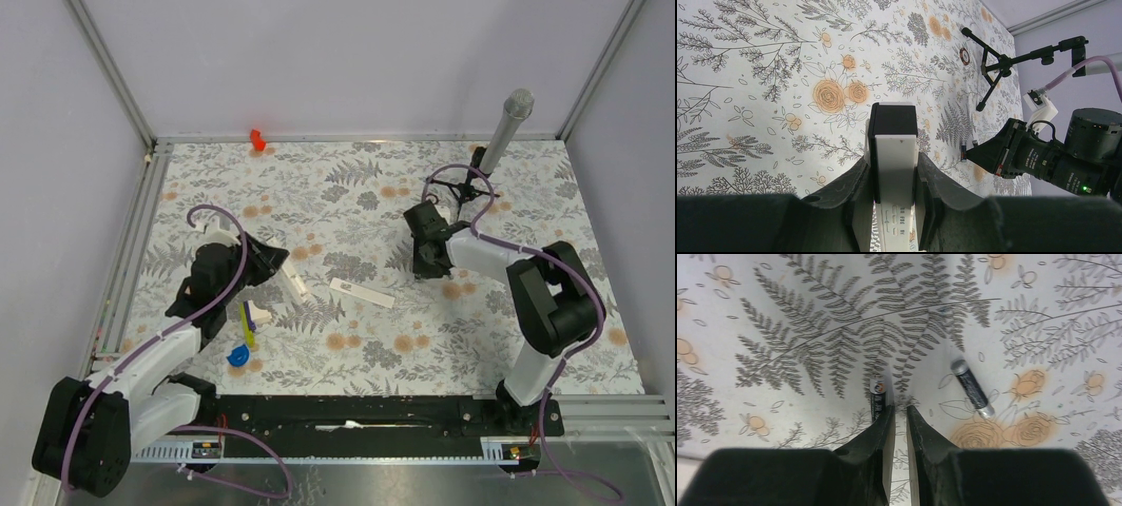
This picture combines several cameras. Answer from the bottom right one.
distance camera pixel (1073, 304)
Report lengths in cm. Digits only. 12.9
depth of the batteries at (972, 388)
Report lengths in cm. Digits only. 13.7
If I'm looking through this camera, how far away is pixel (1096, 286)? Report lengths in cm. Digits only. 12.5
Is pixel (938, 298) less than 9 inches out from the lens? yes
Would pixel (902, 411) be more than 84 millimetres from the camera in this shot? yes
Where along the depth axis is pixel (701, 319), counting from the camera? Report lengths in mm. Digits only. 124
